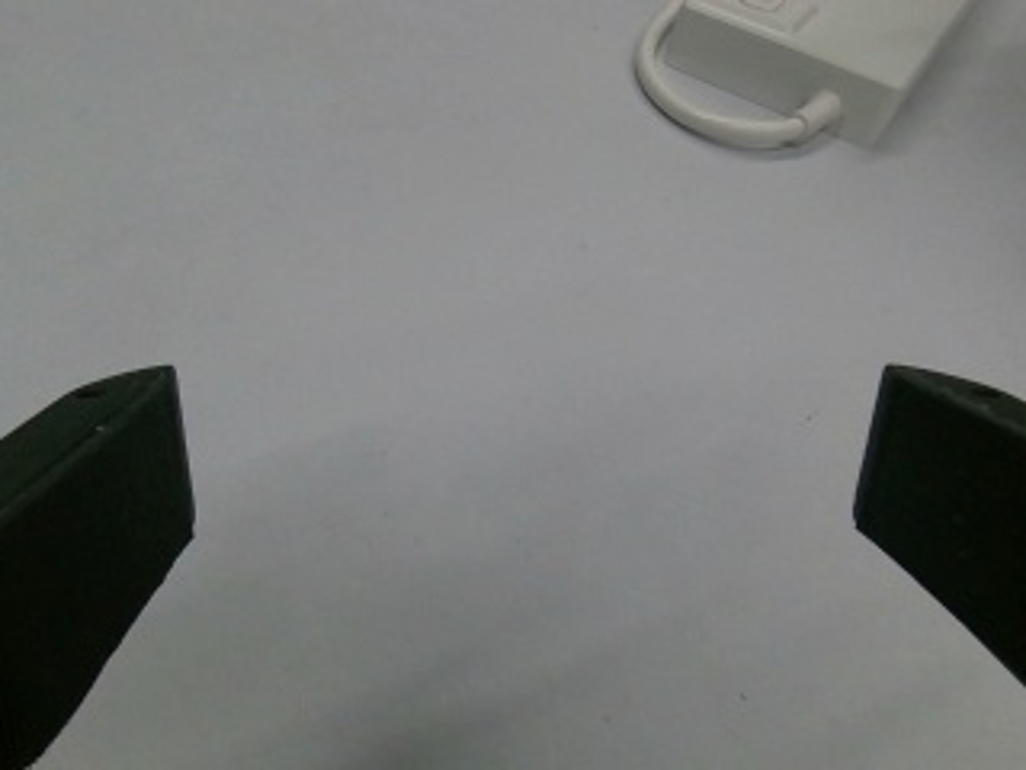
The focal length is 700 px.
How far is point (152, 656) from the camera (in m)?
0.134
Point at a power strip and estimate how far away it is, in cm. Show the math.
Position in the image: (835, 56)
Edge pixels: (639, 73), (921, 73)
Size in the image = 921 - 639 = 282 px
Physical size ~ 9.8 cm
Depth = focal length * physical size / size in the image = 700 * 9.8 / 282 = 24.3 cm
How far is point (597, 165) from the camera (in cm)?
23.7
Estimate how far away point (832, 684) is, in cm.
14.1
